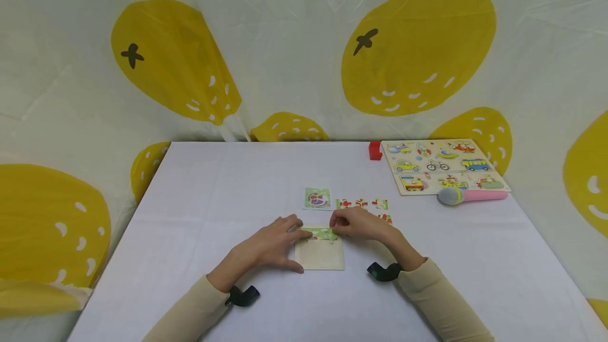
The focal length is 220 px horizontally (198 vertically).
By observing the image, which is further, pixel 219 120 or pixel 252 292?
pixel 219 120

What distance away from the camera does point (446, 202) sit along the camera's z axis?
0.56m

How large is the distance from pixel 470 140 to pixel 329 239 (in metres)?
0.59

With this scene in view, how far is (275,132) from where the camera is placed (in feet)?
2.38

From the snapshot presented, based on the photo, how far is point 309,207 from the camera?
58.0cm

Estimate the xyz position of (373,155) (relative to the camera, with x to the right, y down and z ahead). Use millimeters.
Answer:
(228, -49, 679)

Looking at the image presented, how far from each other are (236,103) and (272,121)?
121 mm

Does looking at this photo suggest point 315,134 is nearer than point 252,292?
No

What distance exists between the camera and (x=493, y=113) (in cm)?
60.6

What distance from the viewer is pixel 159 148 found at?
27.98 inches

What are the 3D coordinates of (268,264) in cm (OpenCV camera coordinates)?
(-5.9, 20.2, 43.2)

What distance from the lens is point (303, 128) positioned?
71.5cm

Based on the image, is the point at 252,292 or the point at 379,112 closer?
the point at 252,292

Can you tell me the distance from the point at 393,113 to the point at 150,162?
2.459 ft

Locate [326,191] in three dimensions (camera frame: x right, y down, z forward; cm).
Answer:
(7.6, 6.4, 60.5)

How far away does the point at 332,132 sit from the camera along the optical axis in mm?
721

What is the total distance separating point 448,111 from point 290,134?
470 millimetres

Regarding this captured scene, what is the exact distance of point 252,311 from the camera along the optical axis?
44.0 cm

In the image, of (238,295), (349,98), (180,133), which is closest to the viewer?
(238,295)

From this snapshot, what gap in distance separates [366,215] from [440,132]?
47.1 centimetres

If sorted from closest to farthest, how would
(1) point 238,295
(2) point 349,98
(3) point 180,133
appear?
(1) point 238,295
(2) point 349,98
(3) point 180,133

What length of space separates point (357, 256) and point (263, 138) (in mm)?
480

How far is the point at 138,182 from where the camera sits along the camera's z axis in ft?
2.06
